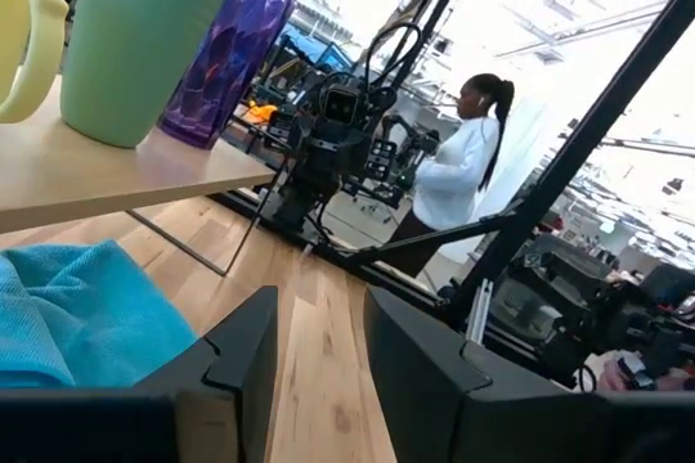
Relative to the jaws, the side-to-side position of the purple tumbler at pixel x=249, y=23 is 0.048 m left.
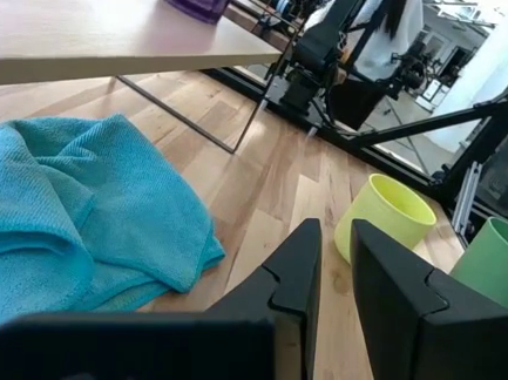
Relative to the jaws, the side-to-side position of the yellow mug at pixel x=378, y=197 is 0.063 m right.
